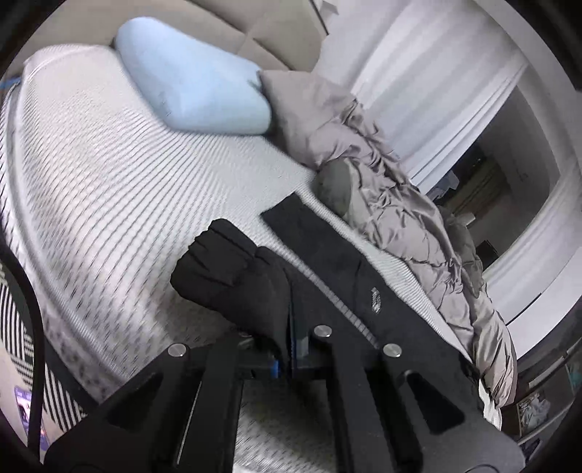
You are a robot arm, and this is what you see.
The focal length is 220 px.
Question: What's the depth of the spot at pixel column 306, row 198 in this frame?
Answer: 582 millimeters

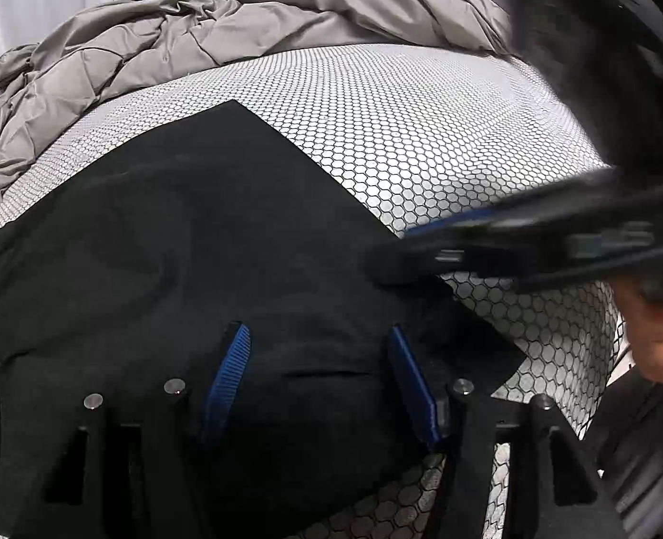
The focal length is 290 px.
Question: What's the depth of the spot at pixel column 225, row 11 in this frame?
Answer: 412 millimeters

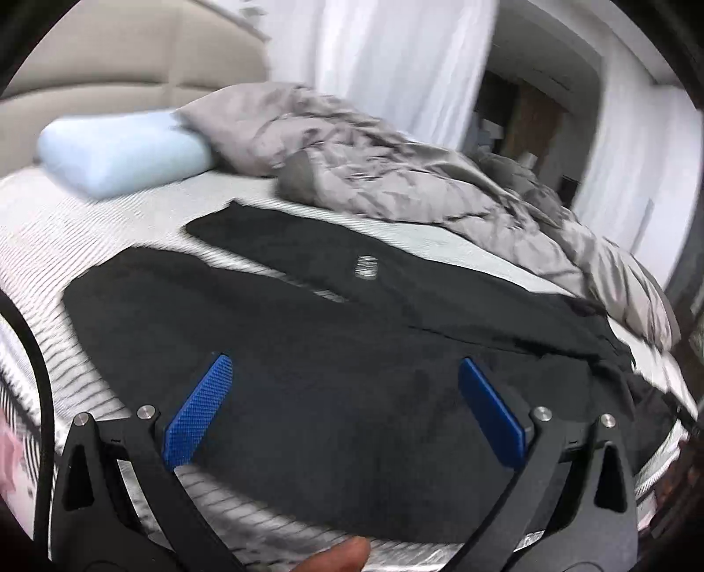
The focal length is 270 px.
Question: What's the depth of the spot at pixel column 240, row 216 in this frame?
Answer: 460 millimeters

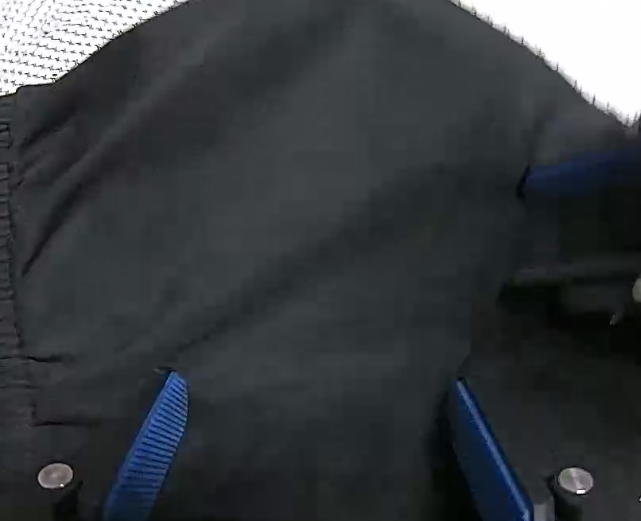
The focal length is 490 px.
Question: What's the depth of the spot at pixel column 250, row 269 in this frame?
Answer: 156 millimeters

